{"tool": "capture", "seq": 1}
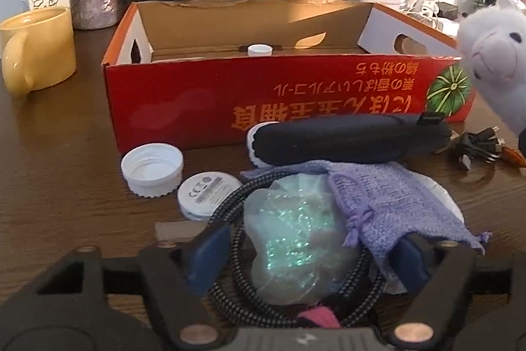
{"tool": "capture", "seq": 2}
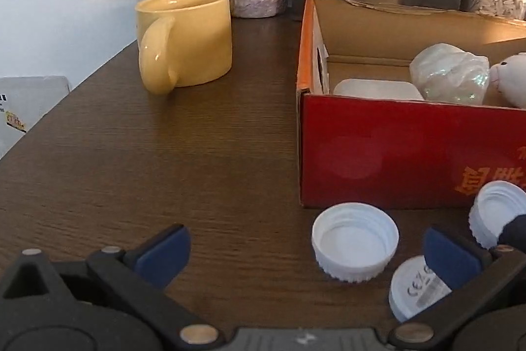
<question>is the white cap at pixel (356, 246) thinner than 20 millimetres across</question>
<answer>no</answer>
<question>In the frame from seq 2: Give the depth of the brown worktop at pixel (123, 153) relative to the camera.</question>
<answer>The depth is 246 millimetres.</answer>
